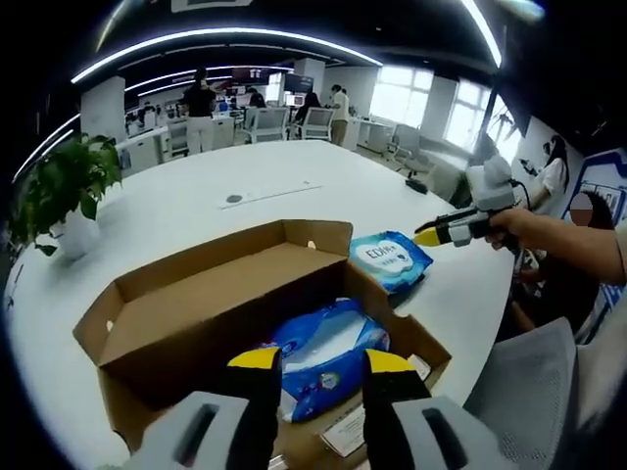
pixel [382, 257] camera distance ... 30.2 centimetres.
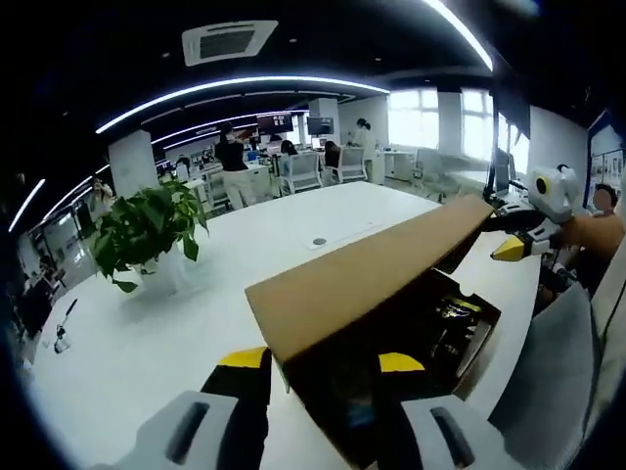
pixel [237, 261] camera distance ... 57.0 centimetres.
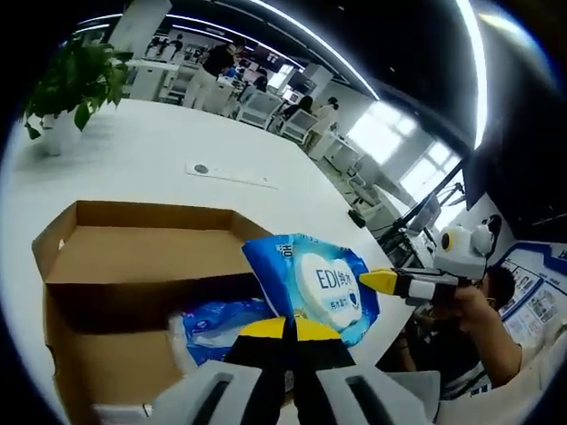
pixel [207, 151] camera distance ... 56.1 centimetres.
